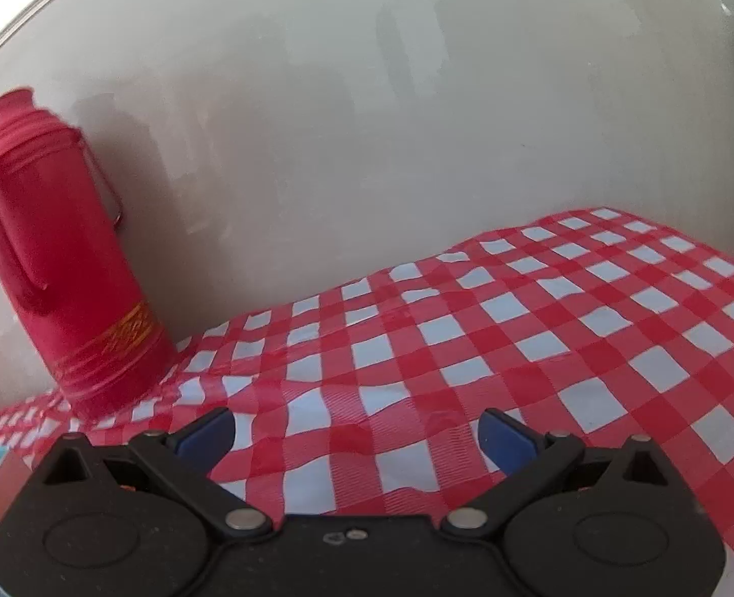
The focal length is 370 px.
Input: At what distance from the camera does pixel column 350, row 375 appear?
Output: Roughly 10.5 in from the viewpoint.
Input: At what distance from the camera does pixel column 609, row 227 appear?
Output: Roughly 14.3 in from the viewpoint.
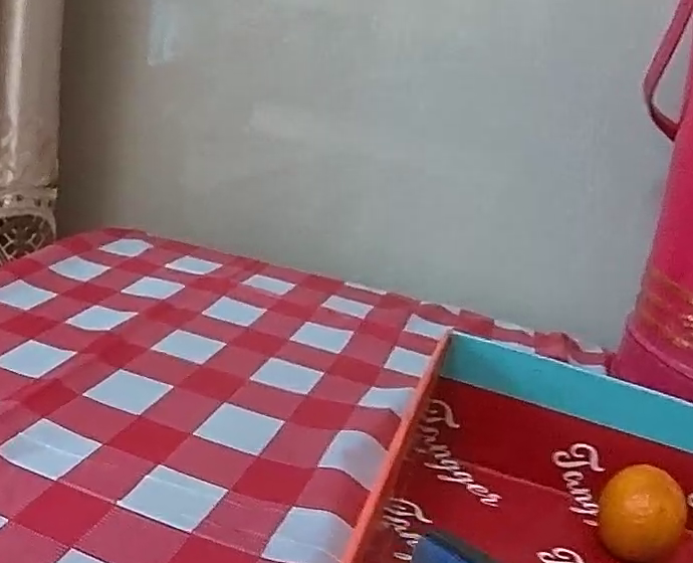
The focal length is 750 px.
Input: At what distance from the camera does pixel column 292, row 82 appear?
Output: Roughly 22.2 in from the viewpoint.
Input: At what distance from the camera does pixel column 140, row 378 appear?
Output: Roughly 13.6 in from the viewpoint.
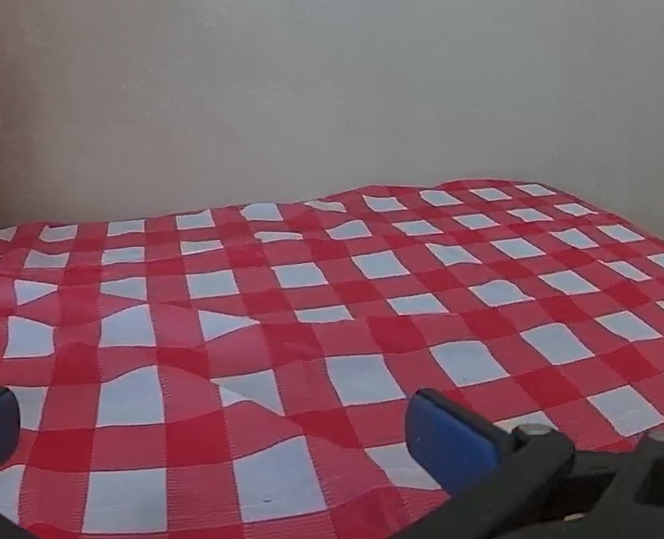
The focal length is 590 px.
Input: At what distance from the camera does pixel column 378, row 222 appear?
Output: Roughly 18.5 in from the viewpoint.
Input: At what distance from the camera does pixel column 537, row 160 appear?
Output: Roughly 24.0 in from the viewpoint.
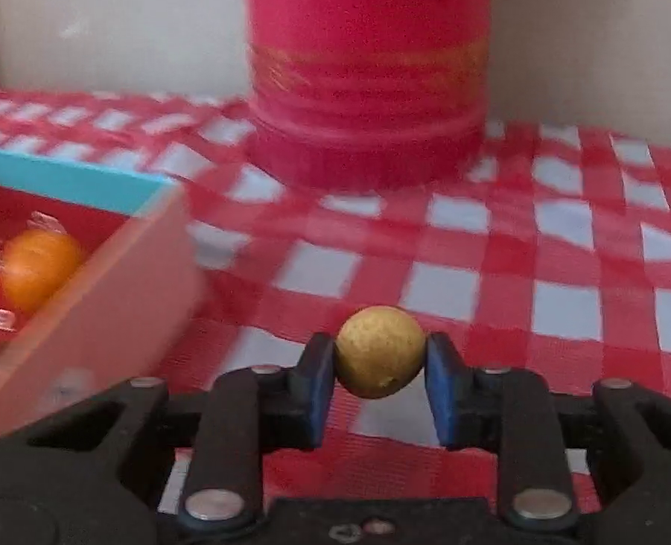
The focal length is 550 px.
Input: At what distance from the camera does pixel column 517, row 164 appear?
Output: Roughly 12.4 in from the viewpoint.
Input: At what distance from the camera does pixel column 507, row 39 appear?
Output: Roughly 14.3 in from the viewpoint.
